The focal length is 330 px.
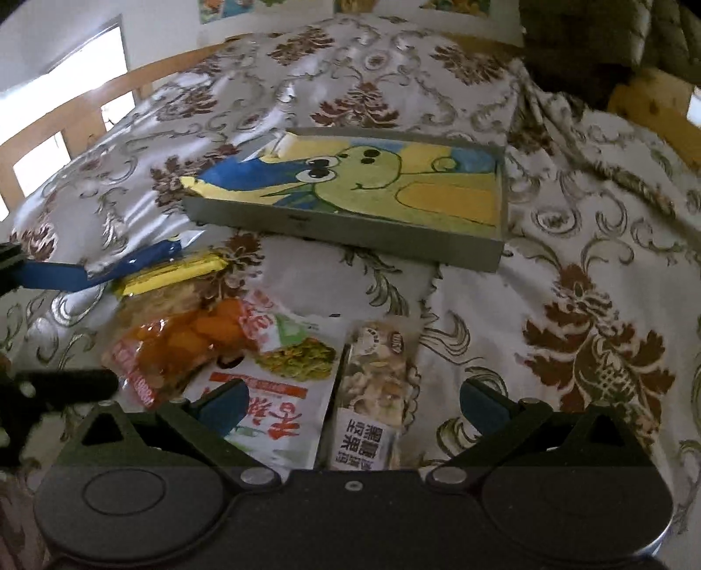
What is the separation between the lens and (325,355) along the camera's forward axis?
0.733 feet

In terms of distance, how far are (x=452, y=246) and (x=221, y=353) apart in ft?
0.652

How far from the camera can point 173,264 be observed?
0.266 m

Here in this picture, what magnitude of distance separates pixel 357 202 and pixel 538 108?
48.1 cm

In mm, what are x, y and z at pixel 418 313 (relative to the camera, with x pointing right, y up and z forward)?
(51, -9, 265)

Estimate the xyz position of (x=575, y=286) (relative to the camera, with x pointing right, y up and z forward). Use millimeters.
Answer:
(207, 15, 259)

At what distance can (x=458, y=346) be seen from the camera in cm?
22.8

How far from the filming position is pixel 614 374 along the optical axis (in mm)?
188

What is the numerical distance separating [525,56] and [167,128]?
896 mm

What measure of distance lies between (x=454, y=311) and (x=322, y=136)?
39.7 centimetres

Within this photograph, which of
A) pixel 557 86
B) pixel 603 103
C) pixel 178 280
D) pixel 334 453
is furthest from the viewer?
pixel 557 86

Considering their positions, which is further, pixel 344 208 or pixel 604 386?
pixel 344 208

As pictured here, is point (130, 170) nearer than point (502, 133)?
Yes

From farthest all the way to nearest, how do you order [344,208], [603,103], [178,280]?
1. [603,103]
2. [344,208]
3. [178,280]

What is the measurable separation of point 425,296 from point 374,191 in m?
0.166

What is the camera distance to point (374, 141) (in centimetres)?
46.8

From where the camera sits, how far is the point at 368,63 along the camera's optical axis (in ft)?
1.892

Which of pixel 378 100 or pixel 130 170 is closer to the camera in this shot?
pixel 130 170

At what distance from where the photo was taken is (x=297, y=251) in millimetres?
320

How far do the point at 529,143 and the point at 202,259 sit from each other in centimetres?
52.7

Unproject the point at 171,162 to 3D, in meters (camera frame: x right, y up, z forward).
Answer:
(-0.299, 0.226, 0.435)

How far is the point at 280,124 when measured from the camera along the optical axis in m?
0.544

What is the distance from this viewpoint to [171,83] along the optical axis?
1.943 ft
